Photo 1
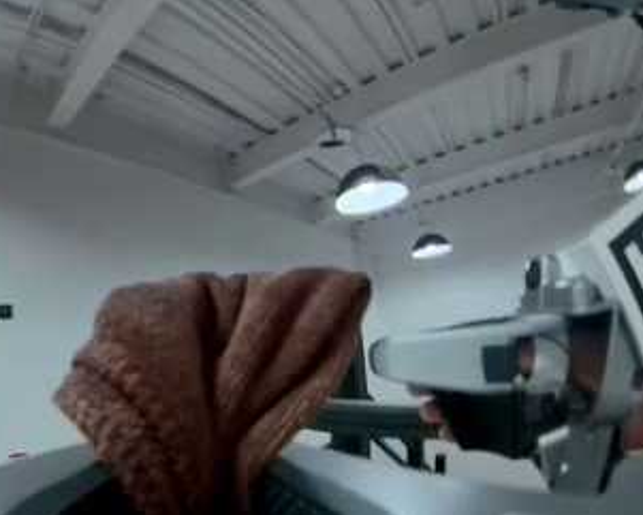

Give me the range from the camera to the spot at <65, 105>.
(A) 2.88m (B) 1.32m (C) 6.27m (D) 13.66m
(B) 1.32m
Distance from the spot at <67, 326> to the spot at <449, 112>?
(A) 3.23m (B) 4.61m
(A) 3.23m
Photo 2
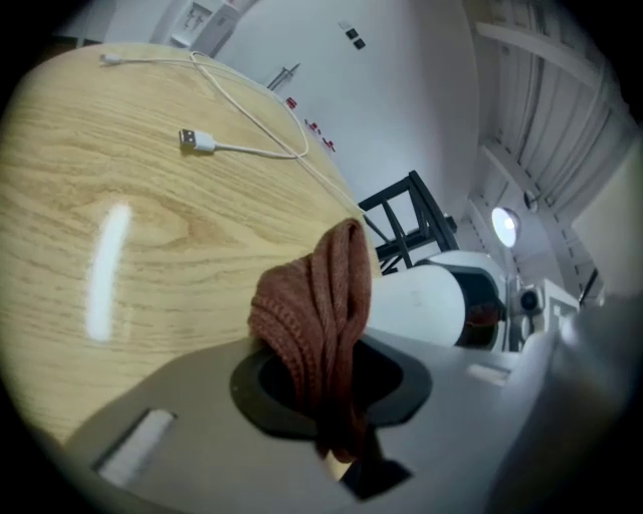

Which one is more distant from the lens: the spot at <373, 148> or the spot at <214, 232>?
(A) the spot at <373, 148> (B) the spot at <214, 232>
(A) the spot at <373, 148>
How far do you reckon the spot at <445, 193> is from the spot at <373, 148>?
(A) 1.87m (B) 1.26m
(A) 1.87m
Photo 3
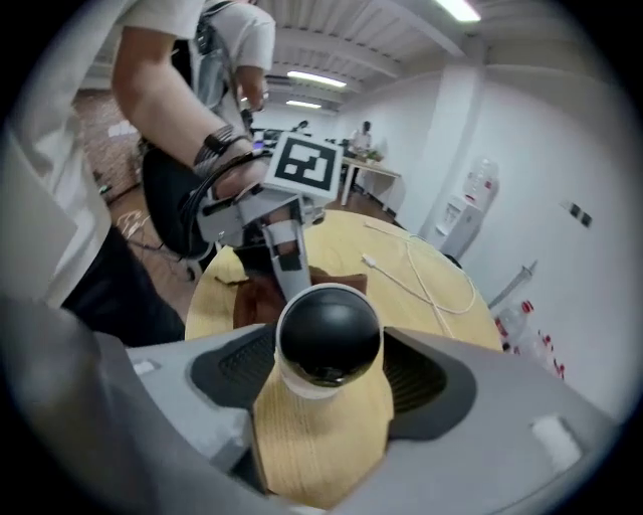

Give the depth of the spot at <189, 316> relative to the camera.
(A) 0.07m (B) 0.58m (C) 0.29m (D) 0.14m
(D) 0.14m
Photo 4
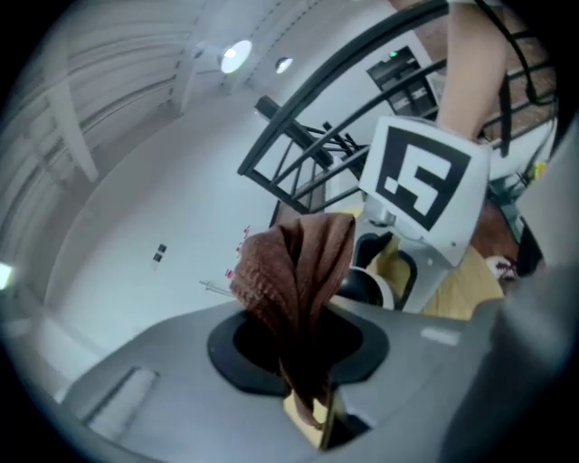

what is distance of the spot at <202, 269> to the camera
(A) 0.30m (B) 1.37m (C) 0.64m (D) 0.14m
(B) 1.37m
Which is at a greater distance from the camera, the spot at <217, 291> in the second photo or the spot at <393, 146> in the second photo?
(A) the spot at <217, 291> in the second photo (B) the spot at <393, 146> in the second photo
(B) the spot at <393, 146> in the second photo
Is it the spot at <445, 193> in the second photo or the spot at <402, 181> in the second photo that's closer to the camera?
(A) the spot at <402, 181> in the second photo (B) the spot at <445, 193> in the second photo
(A) the spot at <402, 181> in the second photo
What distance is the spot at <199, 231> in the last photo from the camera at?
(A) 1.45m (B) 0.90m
(A) 1.45m
